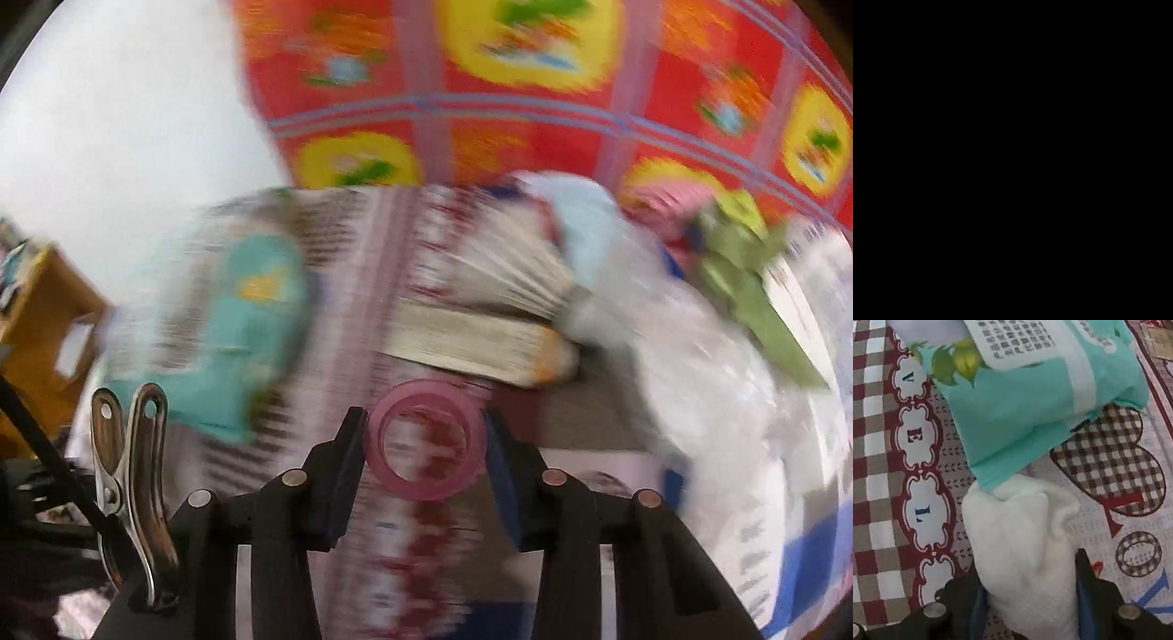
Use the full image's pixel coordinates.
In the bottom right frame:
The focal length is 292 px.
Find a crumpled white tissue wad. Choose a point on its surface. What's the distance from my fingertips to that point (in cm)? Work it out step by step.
Where the fingertips would meet: at (1027, 556), depth ≈ 13.1 cm
Crumpled white tissue wad: at (1026, 561), depth ≈ 9.1 cm
Ahead = object depth - fingertip depth = 9.1 - 13.1 = -4.0 cm
Right of the fingertips ≈ -0.1 cm
Down from the fingertips ≈ -0.9 cm
Distance = √(ahead² + right² + down²) = √((-4.0)² + (-0.1)² + (-0.9)²) = 4.1 cm
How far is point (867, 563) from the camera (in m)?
0.103
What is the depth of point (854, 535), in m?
0.105
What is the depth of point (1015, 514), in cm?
9.8
